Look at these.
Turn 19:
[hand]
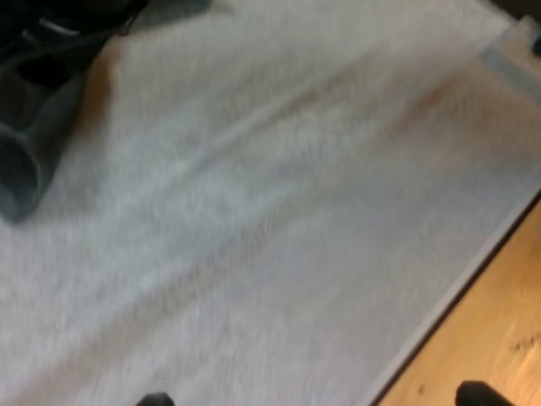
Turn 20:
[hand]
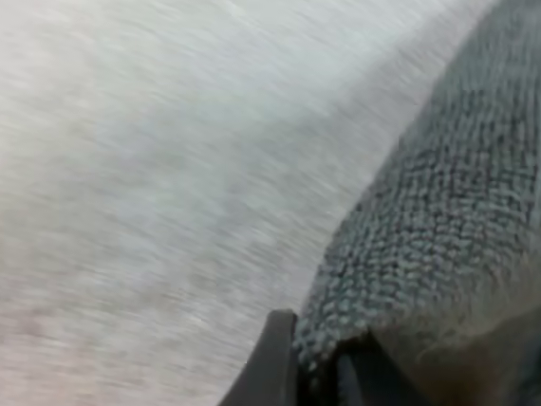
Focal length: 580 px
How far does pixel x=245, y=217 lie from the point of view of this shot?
roughly 0.198 m
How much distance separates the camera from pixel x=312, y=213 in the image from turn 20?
roughly 0.197 m
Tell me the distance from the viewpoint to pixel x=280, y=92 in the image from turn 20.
roughly 0.204 m
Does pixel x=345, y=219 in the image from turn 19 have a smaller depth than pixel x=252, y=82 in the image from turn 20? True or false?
false
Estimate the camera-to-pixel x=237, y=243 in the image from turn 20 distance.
roughly 0.196 m
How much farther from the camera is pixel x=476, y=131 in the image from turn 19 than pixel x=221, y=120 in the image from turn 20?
0.295 m
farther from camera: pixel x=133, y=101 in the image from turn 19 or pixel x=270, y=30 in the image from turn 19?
pixel x=270, y=30 in the image from turn 19
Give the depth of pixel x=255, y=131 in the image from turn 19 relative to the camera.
roughly 0.439 m
